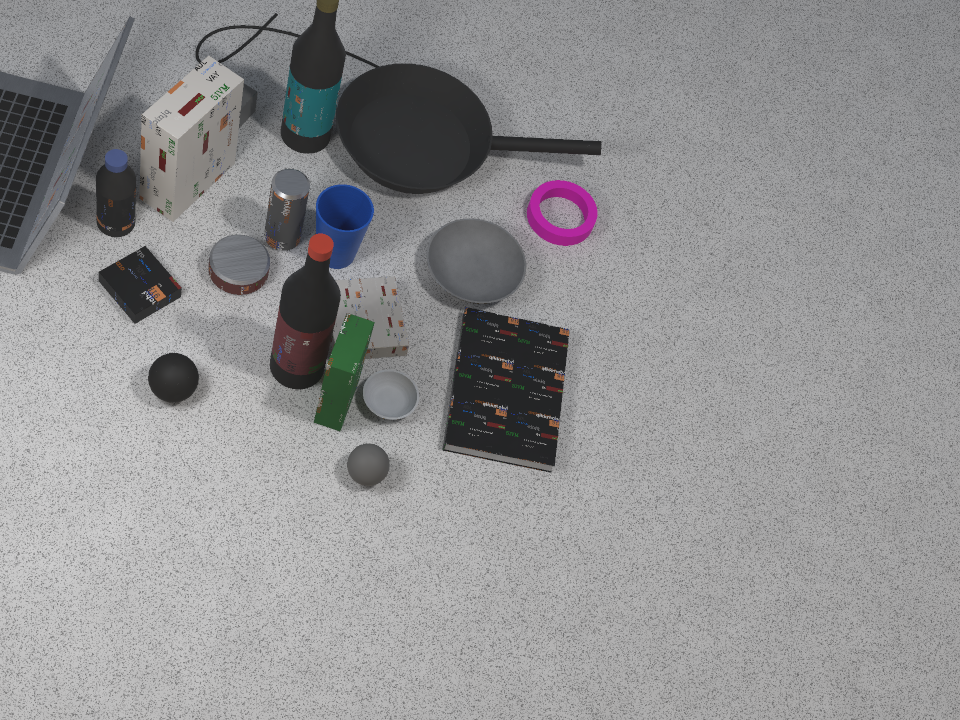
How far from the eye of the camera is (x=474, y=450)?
85.97 inches

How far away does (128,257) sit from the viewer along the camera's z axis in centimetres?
221.7

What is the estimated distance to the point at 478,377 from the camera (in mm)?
2237

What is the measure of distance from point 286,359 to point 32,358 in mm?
341

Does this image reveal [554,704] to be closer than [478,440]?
Yes

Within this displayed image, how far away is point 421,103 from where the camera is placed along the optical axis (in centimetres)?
248.8

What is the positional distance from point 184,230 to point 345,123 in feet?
1.010

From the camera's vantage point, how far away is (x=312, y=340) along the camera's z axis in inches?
82.08

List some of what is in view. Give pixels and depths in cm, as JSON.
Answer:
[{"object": "box", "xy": [343, 371], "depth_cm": 204.2}, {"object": "bottle", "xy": [116, 195], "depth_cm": 217.5}]

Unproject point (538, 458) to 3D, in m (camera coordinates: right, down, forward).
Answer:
(0.080, 0.135, 2.190)

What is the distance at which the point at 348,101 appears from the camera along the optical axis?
242.7 cm

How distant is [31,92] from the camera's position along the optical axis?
7.687 ft

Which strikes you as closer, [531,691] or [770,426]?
[531,691]

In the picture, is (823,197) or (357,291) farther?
(823,197)

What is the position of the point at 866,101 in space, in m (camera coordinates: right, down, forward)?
(0.651, -0.435, 2.686)

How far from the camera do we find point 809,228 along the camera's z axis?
2521 mm

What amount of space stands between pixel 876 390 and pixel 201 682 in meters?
1.086

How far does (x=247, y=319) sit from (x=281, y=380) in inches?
4.41
